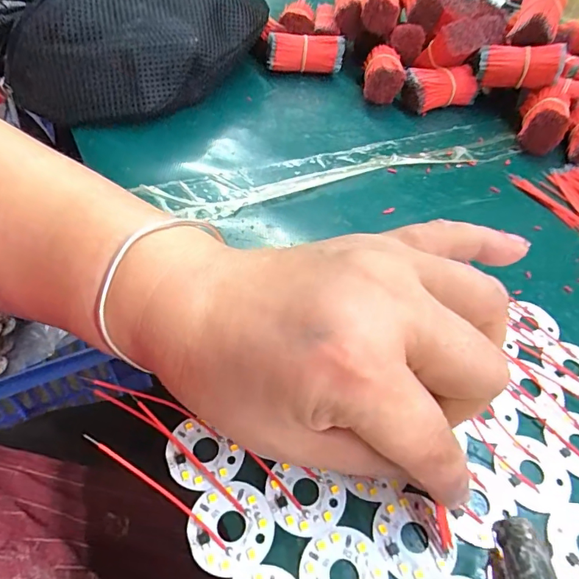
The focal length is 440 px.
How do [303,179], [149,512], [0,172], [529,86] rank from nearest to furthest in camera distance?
1. [0,172]
2. [149,512]
3. [303,179]
4. [529,86]

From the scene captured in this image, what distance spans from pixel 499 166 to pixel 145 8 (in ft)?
1.053

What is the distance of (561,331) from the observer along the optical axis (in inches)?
9.68

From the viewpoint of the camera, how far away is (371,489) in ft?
0.583

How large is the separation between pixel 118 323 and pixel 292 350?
81 millimetres

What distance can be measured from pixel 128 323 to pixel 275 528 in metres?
0.096

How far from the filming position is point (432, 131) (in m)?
0.394

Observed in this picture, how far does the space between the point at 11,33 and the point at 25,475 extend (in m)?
0.311

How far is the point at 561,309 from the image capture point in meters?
0.260

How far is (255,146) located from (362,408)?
28.3 cm

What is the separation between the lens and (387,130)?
39.2 centimetres

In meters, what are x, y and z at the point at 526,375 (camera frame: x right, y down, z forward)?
(0.119, 0.043, 0.221)

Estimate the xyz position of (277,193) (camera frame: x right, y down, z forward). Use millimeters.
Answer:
(-8, -68, 310)

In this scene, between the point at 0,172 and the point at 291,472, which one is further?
the point at 0,172

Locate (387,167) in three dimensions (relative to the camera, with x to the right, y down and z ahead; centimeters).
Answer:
(7.7, -9.6, 34.4)

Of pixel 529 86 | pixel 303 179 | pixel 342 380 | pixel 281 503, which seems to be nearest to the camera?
pixel 342 380

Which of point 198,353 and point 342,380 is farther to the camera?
point 198,353

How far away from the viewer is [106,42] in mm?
340

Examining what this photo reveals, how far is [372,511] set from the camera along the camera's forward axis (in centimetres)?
17.3

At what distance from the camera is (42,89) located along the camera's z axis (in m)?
0.349

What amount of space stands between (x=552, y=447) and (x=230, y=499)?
144 millimetres

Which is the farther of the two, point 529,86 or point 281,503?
point 529,86

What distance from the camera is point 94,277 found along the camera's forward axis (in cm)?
17.2
